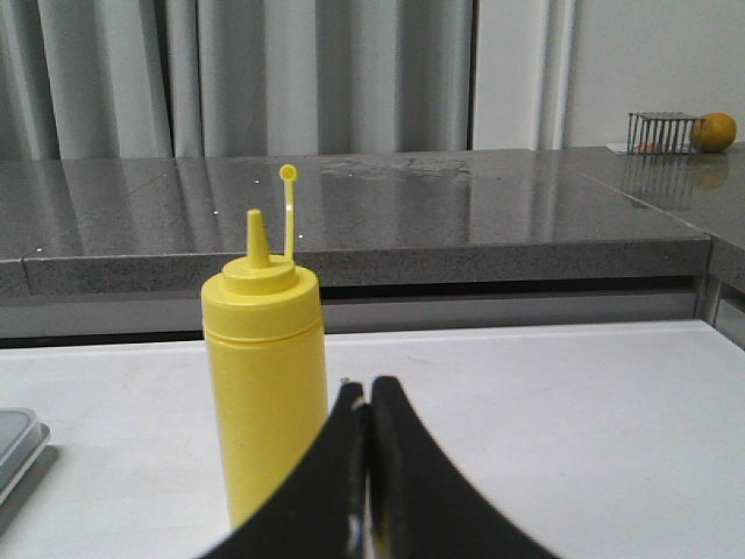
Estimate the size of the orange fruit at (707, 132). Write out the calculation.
True size ≈ 7.7 cm
Edges: (692, 132), (736, 132)
Apparent size = 736 - 692 = 44 px
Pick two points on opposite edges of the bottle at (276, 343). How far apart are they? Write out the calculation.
True size ≈ 6.0 cm
Edges: (208, 352), (323, 338)
Apparent size = sqrt((323 - 208)^2 + (352 - 338)^2) = 116 px
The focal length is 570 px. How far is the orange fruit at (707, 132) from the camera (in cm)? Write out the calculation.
Depth = focal length * true size / apparent size = 570 * 7.7 / 44 = 99.8 cm
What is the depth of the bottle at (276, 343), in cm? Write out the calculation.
Depth = focal length * true size / apparent size = 570 * 6.0 / 116 = 29.5 cm
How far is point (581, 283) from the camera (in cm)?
61.7
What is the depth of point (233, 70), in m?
1.119
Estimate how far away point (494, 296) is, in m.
0.619
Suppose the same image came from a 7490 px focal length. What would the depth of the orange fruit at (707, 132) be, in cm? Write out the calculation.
Depth = focal length * true size / apparent size = 7490 * 7.7 / 44 = 1310.8 cm
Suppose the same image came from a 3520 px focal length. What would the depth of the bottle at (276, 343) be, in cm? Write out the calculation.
Depth = focal length * true size / apparent size = 3520 * 6.0 / 116 = 182.1 cm
